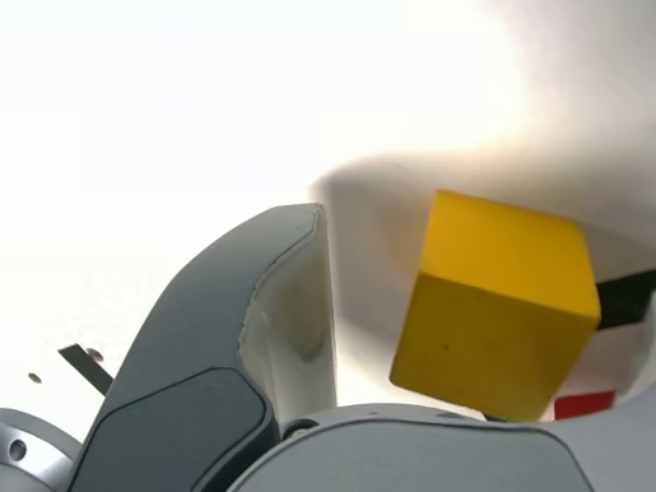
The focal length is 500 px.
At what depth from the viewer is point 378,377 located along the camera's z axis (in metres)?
0.195

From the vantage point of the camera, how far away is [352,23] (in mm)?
125

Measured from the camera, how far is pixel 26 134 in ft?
0.581

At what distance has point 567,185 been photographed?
13.2 cm

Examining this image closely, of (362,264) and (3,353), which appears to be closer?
(362,264)

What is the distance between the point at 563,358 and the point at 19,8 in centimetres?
18.1

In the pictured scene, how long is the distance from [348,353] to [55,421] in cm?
22.1

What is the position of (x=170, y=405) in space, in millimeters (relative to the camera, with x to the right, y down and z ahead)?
(-22, 23, 70)

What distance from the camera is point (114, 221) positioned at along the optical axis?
0.620 feet

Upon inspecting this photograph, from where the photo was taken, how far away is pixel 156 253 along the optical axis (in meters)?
0.192

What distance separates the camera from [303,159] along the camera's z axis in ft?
0.494

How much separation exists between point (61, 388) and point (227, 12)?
0.238 m

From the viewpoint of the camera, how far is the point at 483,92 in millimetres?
125

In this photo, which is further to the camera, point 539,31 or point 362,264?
point 362,264

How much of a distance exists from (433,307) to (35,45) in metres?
0.146

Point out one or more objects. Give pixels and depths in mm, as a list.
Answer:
- yellow cube (497,305): 112 mm

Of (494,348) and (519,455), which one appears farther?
(494,348)

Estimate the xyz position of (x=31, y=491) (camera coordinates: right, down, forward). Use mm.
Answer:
(-184, 152, 299)
